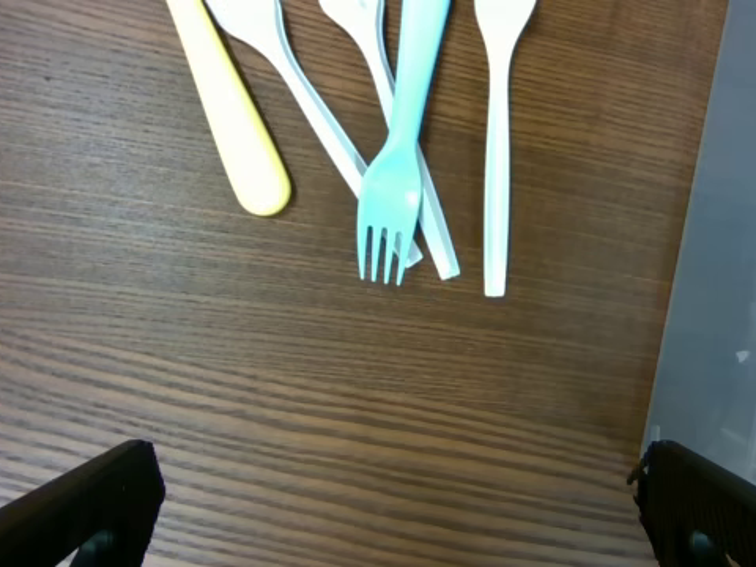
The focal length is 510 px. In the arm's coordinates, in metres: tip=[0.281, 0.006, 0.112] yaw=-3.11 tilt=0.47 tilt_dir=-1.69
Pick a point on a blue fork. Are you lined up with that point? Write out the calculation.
Blue fork: at (392, 180)
Going straight down, the gripper lands at: (380, 365)
Offset right in the image ≈ 0.004 m
Offset up in the image ≈ 0.077 m
Image right, in the arm's axes = (cos(yaw), sin(yaw)) = (cos(-3.11), sin(-3.11)) = (-1.000, -0.032)
Image up, in the arm's axes = (-sin(yaw), cos(yaw)) = (0.032, -1.000)
Move = offset right * image right + offset up * image up = 0.004 * (-1.000, -0.032) + 0.077 * (0.032, -1.000) = (-0.002, -0.077) m
Goal = tip + move = (0.281, 0.006) + (-0.002, -0.077) = (0.279, -0.071) m
Distance to move = sqrt((-0.002)^2 + (-0.077)^2) = 0.077 m
Lined up (within 0.02 m)? 0.077 >= 0.02, so no
